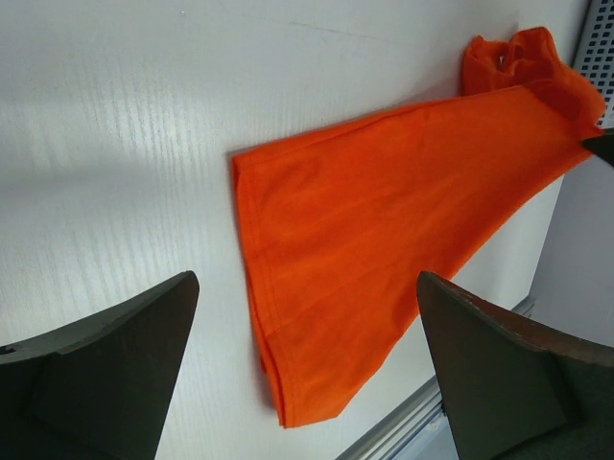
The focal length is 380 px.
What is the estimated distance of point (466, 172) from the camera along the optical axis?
0.362m

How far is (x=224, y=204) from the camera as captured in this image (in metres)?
0.230

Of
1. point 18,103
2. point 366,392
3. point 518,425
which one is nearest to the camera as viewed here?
point 518,425

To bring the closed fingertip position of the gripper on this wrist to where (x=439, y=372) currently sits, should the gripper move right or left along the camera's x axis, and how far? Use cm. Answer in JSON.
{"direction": "right", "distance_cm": 4.5}

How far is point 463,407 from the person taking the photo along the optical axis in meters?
0.105

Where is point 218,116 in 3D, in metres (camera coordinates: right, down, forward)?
(-0.051, -0.067, 0.210)

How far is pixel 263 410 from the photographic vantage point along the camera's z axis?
0.319m

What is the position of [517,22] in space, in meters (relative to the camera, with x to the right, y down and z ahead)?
(0.226, -0.231, 0.403)

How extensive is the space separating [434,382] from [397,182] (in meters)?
0.400

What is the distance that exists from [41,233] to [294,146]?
14.9cm

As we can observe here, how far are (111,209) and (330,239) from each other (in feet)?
0.531

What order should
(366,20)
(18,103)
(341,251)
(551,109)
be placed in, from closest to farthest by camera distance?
(18,103) < (366,20) < (341,251) < (551,109)

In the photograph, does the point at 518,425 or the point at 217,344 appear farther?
the point at 217,344

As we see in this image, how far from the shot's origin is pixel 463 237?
15.18 inches

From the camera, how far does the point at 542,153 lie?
357 millimetres

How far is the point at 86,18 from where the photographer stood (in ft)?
0.514

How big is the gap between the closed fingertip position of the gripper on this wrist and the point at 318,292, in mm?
165

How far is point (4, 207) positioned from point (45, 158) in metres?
0.026

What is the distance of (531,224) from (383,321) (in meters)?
0.454

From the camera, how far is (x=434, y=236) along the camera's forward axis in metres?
0.375

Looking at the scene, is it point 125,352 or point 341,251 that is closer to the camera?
point 125,352

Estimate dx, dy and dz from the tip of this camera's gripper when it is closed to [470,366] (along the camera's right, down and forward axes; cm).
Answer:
(4.5, 1.8, -4.9)

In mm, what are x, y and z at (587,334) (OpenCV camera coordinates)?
(616, 219, 823)

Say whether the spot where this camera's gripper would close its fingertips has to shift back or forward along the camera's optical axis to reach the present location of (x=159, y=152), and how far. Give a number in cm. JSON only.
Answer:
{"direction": "forward", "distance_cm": 4.5}

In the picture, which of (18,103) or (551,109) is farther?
(551,109)

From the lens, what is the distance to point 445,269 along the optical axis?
0.390 metres

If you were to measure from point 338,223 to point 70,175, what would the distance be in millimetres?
185
